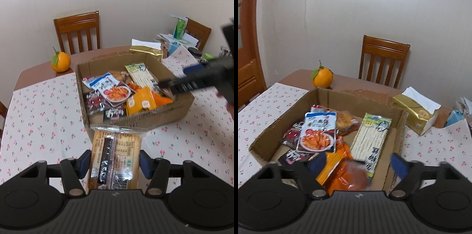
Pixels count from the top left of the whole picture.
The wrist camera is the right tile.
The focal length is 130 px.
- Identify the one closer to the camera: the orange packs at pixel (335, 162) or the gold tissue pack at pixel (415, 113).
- The orange packs
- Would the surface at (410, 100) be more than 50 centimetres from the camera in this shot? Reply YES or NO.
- NO
